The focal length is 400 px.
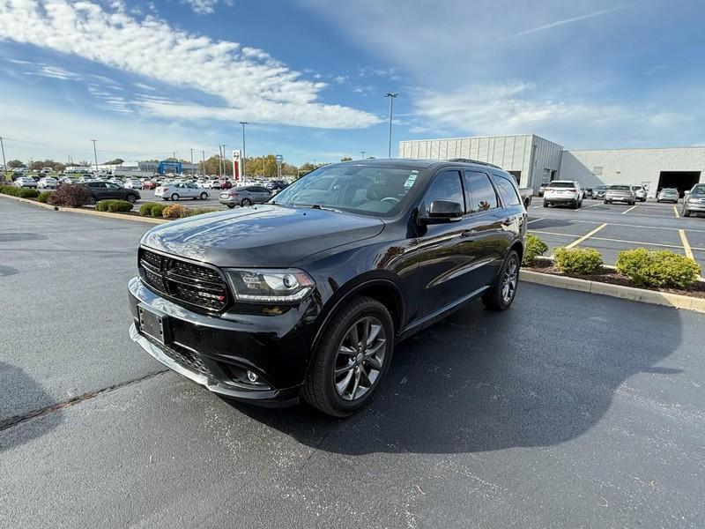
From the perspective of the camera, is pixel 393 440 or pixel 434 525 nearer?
pixel 434 525

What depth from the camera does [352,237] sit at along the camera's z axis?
263 cm

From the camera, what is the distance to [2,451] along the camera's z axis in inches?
91.2

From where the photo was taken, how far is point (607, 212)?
74.6 ft

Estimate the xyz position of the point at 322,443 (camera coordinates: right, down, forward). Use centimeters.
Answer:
(-19, 114, 252)

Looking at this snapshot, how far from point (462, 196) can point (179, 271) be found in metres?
2.68

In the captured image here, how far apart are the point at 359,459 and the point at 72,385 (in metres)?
2.31

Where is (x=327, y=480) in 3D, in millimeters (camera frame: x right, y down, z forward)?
(-140, 1210, 2211)

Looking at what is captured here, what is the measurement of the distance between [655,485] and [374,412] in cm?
167

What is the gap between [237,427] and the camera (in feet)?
8.61

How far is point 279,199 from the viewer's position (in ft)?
13.1

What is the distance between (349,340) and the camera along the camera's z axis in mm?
2662

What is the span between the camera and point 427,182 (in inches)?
132

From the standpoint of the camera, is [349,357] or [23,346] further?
[23,346]

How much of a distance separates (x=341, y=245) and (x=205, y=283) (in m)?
0.85

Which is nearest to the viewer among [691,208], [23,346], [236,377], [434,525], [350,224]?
[434,525]

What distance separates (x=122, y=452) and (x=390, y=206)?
2.46m

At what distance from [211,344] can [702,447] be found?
3.18m

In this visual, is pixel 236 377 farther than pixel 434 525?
Yes

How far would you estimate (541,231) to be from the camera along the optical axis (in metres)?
13.8

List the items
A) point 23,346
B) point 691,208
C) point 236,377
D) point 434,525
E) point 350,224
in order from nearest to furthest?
point 434,525 → point 236,377 → point 350,224 → point 23,346 → point 691,208

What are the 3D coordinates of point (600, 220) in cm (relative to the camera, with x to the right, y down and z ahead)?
(1125, -198, 1792)

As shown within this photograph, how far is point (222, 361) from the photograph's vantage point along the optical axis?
7.41ft
